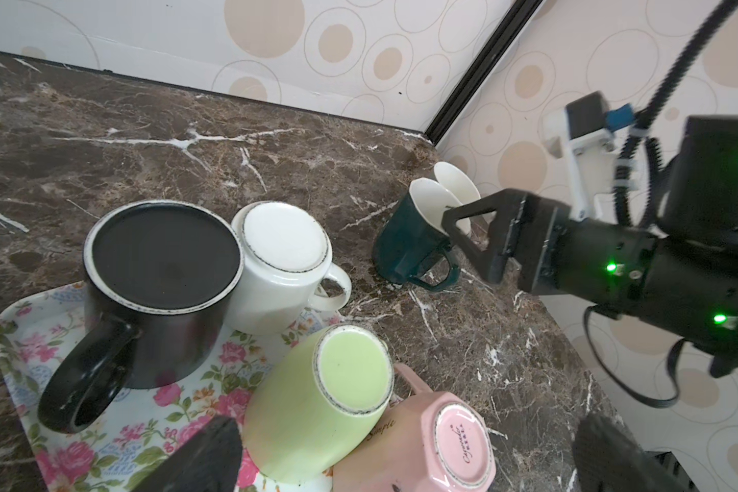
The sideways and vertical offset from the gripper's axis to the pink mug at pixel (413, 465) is 0.005 meters right and 0.120 meters down.
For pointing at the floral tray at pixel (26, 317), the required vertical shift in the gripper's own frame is down.
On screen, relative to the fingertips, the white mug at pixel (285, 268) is higher.
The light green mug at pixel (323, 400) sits 0.120 meters from the gripper's fingertips.
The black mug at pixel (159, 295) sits 0.164 meters from the gripper's fingertips.
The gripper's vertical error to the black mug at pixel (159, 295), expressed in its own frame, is 0.022 meters down.
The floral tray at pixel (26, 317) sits 0.276 meters from the gripper's fingertips.
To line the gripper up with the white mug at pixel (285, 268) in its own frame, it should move 0.090 meters left and 0.046 meters down.
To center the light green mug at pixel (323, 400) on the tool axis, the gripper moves 0.048 meters left and 0.080 meters down.
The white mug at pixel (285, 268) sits 0.189 meters from the gripper's fingertips.
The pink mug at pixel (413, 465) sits 0.136 meters from the gripper's fingertips.
